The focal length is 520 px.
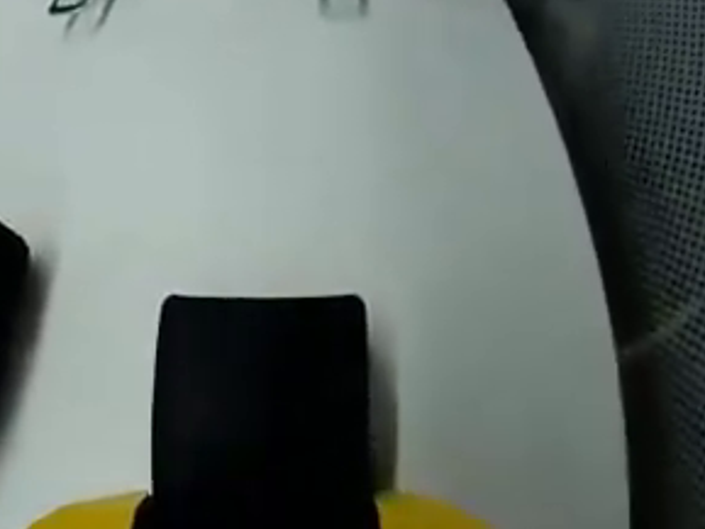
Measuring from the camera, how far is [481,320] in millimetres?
151

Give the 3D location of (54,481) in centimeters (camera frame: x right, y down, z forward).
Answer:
(-8.2, 6.4, 12.1)

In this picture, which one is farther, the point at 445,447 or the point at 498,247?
the point at 498,247

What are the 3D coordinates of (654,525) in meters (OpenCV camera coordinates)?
(0.108, 0.088, 0.139)

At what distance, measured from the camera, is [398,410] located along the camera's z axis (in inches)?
5.45

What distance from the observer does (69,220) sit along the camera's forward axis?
15.5cm

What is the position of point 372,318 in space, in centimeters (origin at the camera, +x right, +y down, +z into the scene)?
(0.6, 1.5, 14.9)

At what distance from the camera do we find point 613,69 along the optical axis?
0.18 m

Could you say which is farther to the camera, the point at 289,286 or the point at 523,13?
the point at 523,13

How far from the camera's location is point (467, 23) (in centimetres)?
20.5

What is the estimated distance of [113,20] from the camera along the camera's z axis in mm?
198

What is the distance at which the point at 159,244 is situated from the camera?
153 mm

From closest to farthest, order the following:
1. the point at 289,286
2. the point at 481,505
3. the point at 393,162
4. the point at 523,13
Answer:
the point at 481,505, the point at 289,286, the point at 393,162, the point at 523,13

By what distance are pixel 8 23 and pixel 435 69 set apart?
211 millimetres

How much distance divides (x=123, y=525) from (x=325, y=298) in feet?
0.21

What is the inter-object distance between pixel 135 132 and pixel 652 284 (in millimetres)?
196

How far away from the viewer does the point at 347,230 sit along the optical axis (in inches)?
6.28

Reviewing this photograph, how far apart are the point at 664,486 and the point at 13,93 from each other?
29.5 cm

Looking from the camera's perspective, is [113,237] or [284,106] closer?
[113,237]

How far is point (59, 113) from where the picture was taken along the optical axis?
0.17 metres

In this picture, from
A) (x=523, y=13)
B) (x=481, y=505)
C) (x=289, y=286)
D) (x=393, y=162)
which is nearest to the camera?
(x=481, y=505)

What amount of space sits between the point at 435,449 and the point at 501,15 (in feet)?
0.60

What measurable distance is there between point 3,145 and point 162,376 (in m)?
0.13
